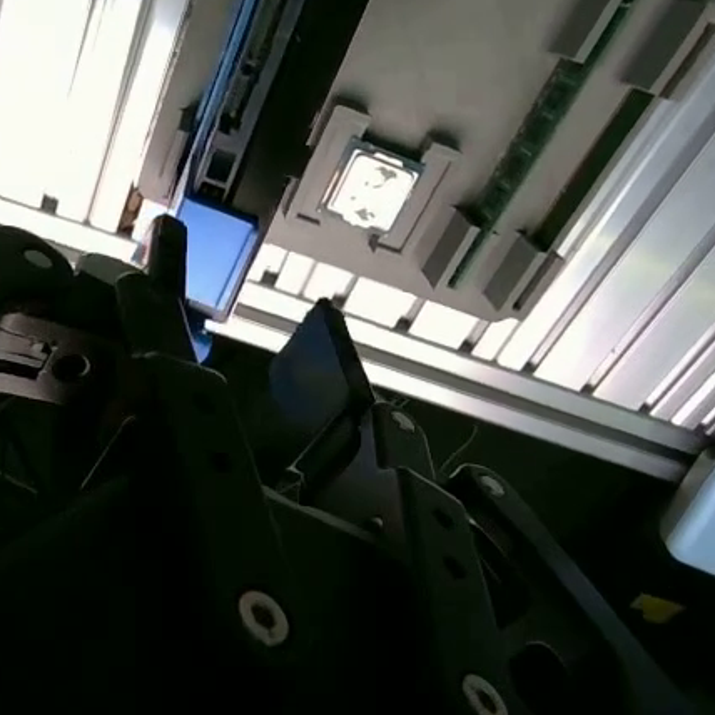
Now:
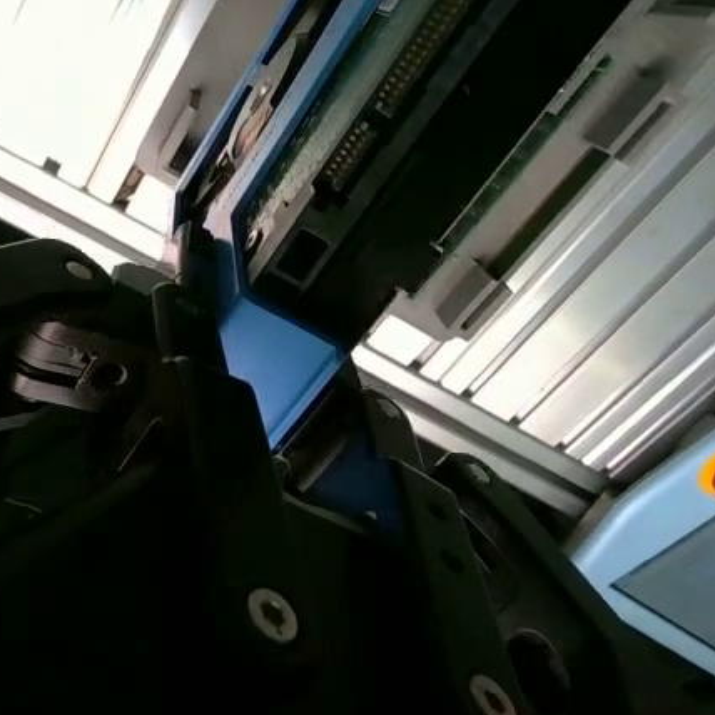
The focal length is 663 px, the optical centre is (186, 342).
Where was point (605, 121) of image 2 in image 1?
[643, 57]
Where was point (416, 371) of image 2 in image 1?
[467, 353]
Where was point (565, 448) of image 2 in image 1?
[650, 409]
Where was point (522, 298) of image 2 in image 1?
[572, 261]
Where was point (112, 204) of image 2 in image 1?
[117, 233]
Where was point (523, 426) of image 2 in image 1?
[597, 393]
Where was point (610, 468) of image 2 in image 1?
[706, 424]
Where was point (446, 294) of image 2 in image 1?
[492, 274]
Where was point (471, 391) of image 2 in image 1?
[533, 365]
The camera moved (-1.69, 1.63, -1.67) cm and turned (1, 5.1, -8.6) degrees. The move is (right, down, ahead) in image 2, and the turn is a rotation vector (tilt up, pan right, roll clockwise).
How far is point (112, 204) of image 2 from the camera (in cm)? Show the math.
Same point in image 1: (117, 233)
Lens distortion: small
Without the rotation = (117, 233) rotated by (-1, -5.1, 8.6) degrees = (74, 230)
Disparity in x = 74 - 112 = -38 px
Pixels from centre = 74 - 186 = -112 px
Depth = (focal length × move right - pixels from centre × move ahead) / disparity = (663 × (-1.69) - (-112) × (-1.67)) / (-38) = (-1120.47 - 187.04) / (-38) = -1307.51 / (-38) = 34.4 cm
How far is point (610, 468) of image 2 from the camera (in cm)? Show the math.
Same point in image 1: (706, 424)
Lens distortion: too large to triangulate
Depth by eye ≈ 42.7 cm
